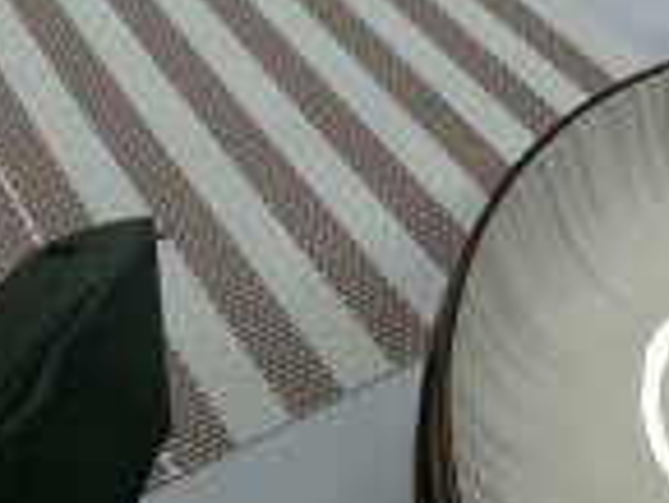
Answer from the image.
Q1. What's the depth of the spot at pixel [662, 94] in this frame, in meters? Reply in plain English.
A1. In this image, the depth of the spot at pixel [662, 94] is roughly 0.184 m.

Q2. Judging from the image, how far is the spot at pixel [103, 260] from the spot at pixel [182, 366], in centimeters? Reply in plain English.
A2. The real-world distance between the spot at pixel [103, 260] and the spot at pixel [182, 366] is approximately 10.6 cm.

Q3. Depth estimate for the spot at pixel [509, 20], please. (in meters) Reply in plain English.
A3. The distance from the camera to the spot at pixel [509, 20] is 0.275 m.

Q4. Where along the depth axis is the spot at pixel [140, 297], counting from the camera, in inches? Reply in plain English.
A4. The z-distance from the camera to the spot at pixel [140, 297] is 3.8 in.

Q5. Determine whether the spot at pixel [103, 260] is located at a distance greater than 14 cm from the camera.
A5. no

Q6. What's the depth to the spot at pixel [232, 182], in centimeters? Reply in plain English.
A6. In camera coordinates, the spot at pixel [232, 182] has a depth of 22.9 cm.

